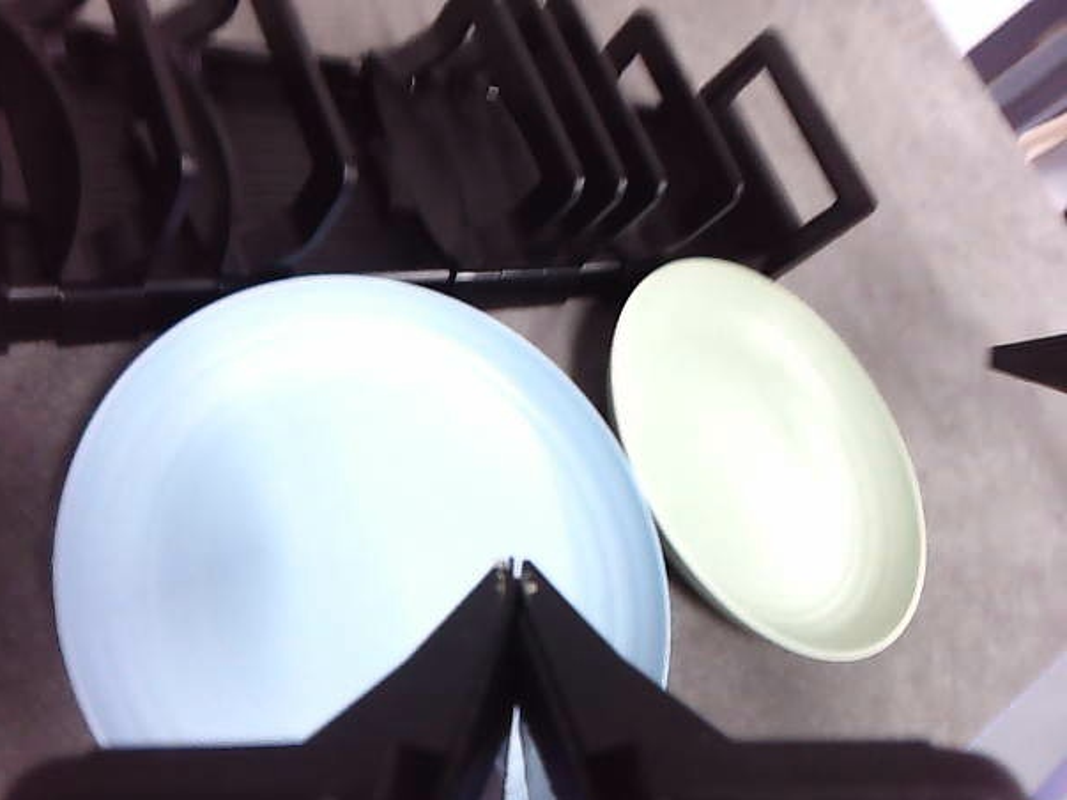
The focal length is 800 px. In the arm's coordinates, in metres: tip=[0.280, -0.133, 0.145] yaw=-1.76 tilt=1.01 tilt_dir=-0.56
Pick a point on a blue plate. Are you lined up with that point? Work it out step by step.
Blue plate: at (344, 514)
Spot straight below the gripper: (281, 734)
Gap right in the picture ≈ 0.010 m
Gap up in the picture ≈ 0.071 m
Picture right, in the arm's axes = (cos(yaw), sin(yaw)) = (cos(-1.76), sin(-1.76)) = (-0.188, -0.982)
Picture up, in the arm's axes = (-sin(yaw), cos(yaw)) = (0.982, -0.188)
Move = gap right × picture right + gap up × picture up = 0.010 × (-0.188, -0.982) + 0.071 × (0.982, -0.188) = (0.068, -0.023) m
Target = tip + move = (0.280, -0.133) + (0.068, -0.023) = (0.348, -0.156) m
Length of the move = √(0.068² + (-0.023)²) = 0.072 m
Lined up (within 0.02 m)? 0.072 ≥ 0.02, so no
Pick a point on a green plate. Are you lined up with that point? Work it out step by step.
Green plate: at (767, 452)
Spot straight below the gripper: (281, 734)
Gap right in the picture ≈ 0.224 m
Gap up in the picture ≈ 0.155 m
Picture right, in the arm's axes = (cos(yaw), sin(yaw)) = (cos(-1.76), sin(-1.76)) = (-0.188, -0.982)
Picture up, in the arm's axes = (-sin(yaw), cos(yaw)) = (0.982, -0.188)
Move = gap right × picture right + gap up × picture up = 0.224 × (-0.188, -0.982) + 0.155 × (0.982, -0.188) = (0.110, -0.249) m
Target = tip + move = (0.280, -0.133) + (0.110, -0.249) = (0.390, -0.382) m
Length of the move = √(0.110² + (-0.249)²) = 0.272 m
Lined up (within 0.02 m)? 0.272 ≥ 0.02, so no
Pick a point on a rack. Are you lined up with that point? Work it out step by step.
Rack: at (397, 160)
Spot straight below the gripper: (281, 734)
Gap right in the picture ≈ 0.008 m
Gap up in the picture ≈ 0.220 m
Picture right, in the arm's axes = (cos(yaw), sin(yaw)) = (cos(-1.76), sin(-1.76)) = (-0.188, -0.982)
Picture up, in the arm's axes = (-sin(yaw), cos(yaw)) = (0.982, -0.188)
Move = gap right × picture right + gap up × picture up = 0.008 × (-0.188, -0.982) + 0.220 × (0.982, -0.188) = (0.215, -0.049) m
Target = tip + move = (0.280, -0.133) + (0.215, -0.049) = (0.495, -0.182) m
Length of the move = √(0.215² + (-0.049)²) = 0.221 m
Lined up (within 0.02 m)? 0.221 ≥ 0.02, so no
